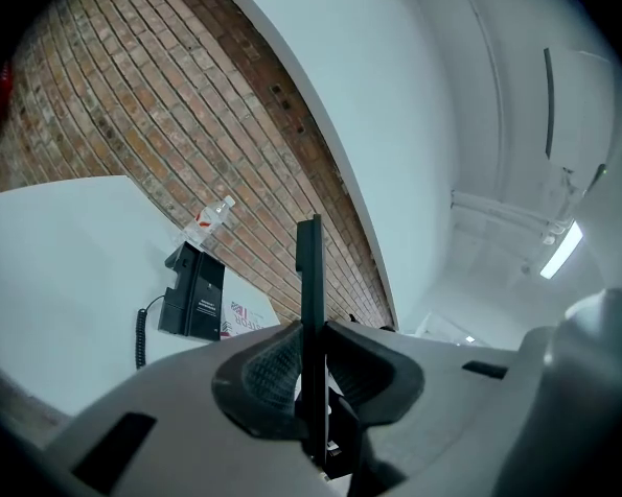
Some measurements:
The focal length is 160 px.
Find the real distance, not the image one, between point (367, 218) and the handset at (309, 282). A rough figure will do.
790 mm

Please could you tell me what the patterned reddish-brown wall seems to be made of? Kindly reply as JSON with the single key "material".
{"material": "brick"}

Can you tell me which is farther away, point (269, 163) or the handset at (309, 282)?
Point (269, 163)

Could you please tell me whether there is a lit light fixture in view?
Yes, there is.

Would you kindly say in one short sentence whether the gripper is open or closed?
The gripper appears to be closed around a thin, dark upright object.

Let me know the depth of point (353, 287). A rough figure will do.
1227 mm

